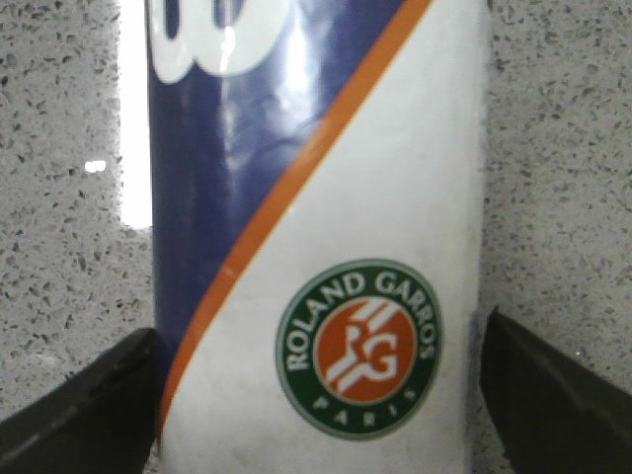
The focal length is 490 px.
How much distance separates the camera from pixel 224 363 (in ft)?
0.26

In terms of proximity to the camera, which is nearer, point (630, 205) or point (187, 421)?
point (187, 421)

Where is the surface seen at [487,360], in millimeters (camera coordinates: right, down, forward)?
(37, 29, 105)

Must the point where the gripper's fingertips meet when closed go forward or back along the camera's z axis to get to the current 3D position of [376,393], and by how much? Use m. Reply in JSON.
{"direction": "back", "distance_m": 0.037}

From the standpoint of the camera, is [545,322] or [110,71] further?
[545,322]

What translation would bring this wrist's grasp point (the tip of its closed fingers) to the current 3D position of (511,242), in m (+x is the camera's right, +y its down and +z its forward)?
(0.061, -0.027, 0.041)

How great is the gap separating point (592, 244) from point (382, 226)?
0.12 metres

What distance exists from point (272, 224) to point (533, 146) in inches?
4.45

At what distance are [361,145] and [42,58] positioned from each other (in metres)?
0.11

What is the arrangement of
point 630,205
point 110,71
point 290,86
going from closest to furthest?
point 290,86
point 110,71
point 630,205

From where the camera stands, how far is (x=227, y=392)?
0.257 feet

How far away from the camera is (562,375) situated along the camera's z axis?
8.5 cm

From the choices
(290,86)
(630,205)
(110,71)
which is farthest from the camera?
(630,205)

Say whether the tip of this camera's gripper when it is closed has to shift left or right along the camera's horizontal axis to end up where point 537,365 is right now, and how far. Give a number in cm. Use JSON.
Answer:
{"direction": "right", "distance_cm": 3.7}

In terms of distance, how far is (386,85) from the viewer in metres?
0.07

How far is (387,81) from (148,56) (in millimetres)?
41

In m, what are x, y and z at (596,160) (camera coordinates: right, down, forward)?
(0.091, -0.021, 0.157)

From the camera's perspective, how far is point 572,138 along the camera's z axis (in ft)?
0.51

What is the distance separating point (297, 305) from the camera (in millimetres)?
75

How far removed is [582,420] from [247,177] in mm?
62

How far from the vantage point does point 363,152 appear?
2.88 inches

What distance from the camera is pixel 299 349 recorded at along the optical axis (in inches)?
3.00

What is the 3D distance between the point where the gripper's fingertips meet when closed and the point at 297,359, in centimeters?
4.2

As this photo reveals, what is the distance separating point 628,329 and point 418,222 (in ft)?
0.43

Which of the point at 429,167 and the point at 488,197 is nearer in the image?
the point at 429,167

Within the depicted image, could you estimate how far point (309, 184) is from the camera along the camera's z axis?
0.239ft

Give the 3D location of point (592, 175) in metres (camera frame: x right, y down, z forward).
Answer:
(0.090, -0.016, 0.157)
